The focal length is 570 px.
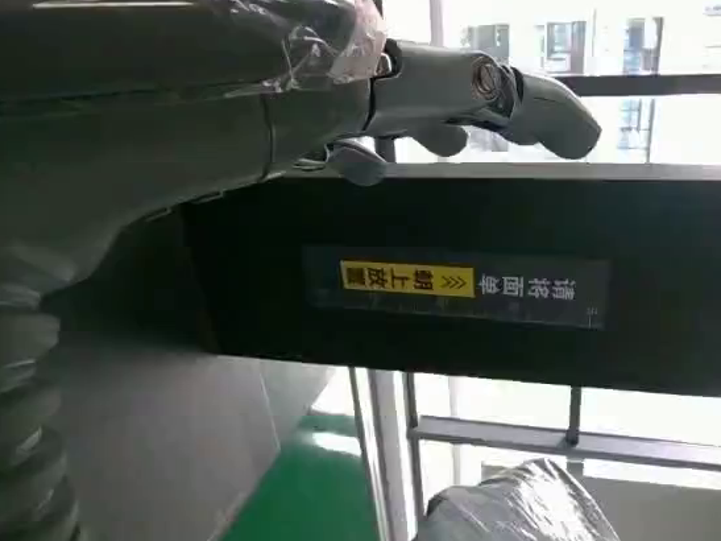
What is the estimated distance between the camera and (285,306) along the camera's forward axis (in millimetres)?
436

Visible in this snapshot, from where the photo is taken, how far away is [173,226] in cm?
42.7

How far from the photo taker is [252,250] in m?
0.425

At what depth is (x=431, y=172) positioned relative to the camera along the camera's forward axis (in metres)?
0.358

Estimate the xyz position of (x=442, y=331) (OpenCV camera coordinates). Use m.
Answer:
(0.059, 0.043, 0.394)

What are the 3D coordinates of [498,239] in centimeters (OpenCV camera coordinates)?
(8.8, -2.0, 35.1)

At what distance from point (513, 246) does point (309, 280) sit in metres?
0.151

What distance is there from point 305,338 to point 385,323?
0.070 metres

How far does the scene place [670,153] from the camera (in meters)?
2.226

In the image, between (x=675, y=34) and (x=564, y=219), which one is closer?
(x=564, y=219)

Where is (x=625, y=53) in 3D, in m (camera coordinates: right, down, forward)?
(1.077, -0.887, 2.176)

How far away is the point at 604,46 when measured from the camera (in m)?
2.204

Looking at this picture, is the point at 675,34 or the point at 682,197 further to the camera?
the point at 675,34

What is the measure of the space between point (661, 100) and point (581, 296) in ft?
7.376

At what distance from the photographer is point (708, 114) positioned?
2108 mm

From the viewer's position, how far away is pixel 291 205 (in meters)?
0.397

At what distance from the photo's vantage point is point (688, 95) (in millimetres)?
2116

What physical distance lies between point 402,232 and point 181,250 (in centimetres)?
16.8

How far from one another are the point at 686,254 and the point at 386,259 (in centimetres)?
19.0

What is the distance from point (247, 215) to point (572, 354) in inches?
9.67
